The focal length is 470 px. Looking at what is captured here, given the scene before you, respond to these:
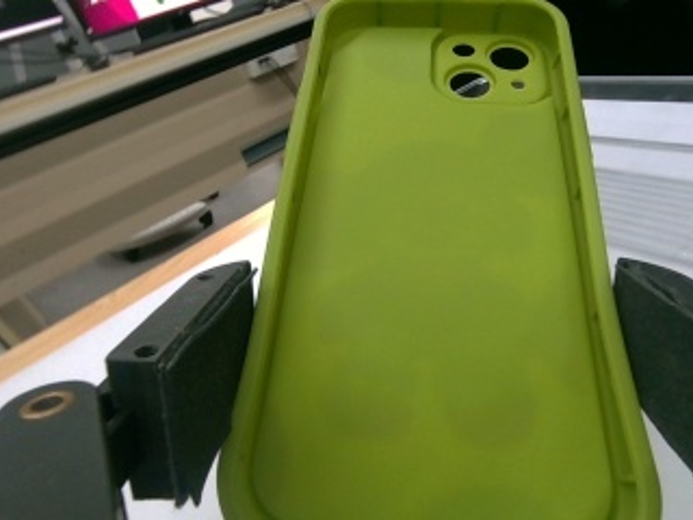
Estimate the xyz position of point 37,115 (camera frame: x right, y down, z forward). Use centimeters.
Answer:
(-71.2, -33.4, 114.2)

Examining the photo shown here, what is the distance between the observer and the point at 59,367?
36.9cm

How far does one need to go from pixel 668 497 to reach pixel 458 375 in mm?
137

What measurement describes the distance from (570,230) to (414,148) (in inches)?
1.71

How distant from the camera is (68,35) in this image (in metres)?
1.810

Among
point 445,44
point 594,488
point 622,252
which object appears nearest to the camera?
point 594,488

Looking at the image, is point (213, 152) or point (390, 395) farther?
point (213, 152)

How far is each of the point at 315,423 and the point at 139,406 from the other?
1.38 inches

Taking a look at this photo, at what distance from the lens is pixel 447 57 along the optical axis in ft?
0.465

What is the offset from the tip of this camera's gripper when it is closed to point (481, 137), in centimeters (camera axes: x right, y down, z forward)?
(1.7, -3.9, 0.8)

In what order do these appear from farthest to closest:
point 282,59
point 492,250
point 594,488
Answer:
1. point 282,59
2. point 492,250
3. point 594,488

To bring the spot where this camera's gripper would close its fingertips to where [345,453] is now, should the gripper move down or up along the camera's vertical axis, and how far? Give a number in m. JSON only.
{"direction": "down", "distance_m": 0.029}

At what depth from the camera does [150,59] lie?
1278 mm

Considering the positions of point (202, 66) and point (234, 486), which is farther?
point (202, 66)

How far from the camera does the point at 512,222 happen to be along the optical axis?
0.105m

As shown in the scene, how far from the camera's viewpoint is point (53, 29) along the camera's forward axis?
4.794 feet

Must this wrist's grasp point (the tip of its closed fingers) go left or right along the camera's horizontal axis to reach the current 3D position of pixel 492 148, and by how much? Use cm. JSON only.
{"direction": "right", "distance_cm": 1.9}

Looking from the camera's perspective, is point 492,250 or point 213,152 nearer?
point 492,250

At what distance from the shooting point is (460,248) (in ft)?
0.335

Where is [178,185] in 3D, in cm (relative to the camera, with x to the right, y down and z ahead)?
(-49.6, -22.3, 144.3)

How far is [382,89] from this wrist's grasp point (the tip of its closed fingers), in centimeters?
6.1

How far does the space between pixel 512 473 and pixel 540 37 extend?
0.125 meters

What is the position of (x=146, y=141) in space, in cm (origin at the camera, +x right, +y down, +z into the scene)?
(-55.3, -32.8, 135.1)

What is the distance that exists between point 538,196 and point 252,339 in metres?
0.072

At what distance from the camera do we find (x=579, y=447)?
0.083 metres

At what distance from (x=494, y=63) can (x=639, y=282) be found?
0.303ft

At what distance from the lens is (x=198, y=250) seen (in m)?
0.519
